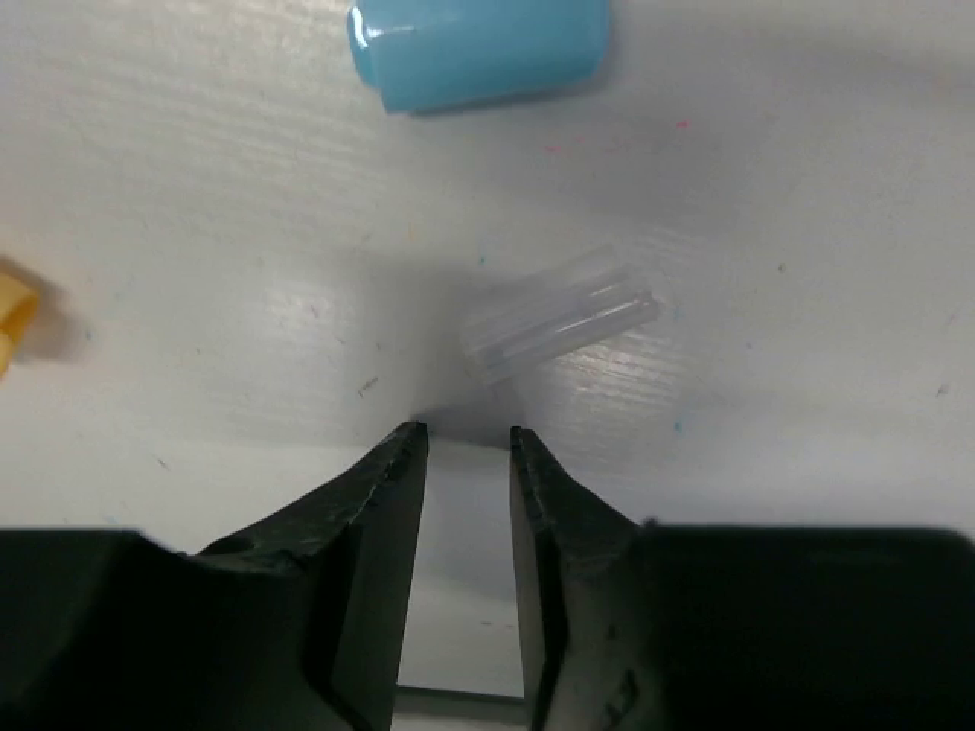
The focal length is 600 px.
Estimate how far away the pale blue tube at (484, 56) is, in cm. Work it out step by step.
Actual span ≈ 4.2 cm
Opposite edges: (354, 56), (604, 56)
Apparent span = 604 - 354 = 250 px
Distance = focal length * actual span / apparent span = 600 * 4.2 / 250 = 10.1 cm
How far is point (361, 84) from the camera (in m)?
0.11
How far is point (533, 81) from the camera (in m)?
0.10
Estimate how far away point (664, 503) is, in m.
0.16
